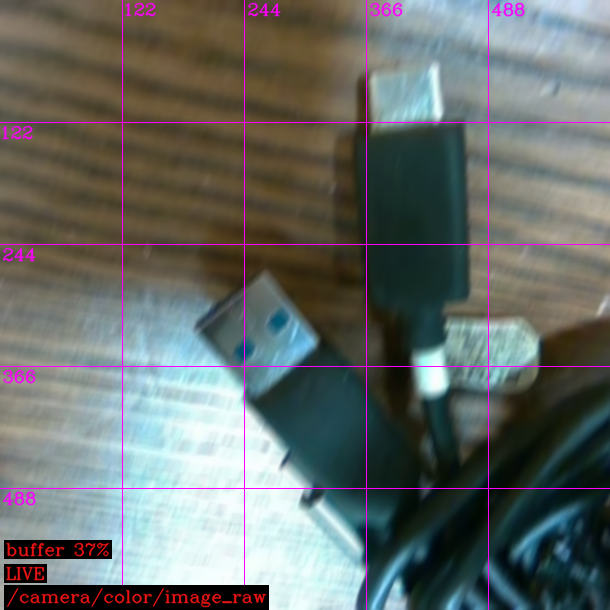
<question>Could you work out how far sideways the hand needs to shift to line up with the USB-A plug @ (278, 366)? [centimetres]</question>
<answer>It's 0.3 cm to the right.</answer>
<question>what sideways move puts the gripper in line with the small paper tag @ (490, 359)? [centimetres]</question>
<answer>My estimate is 3.5 cm to the right.</answer>
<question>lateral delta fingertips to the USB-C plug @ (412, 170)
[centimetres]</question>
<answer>For the USB-C plug @ (412, 170): 1.9 cm to the right.</answer>
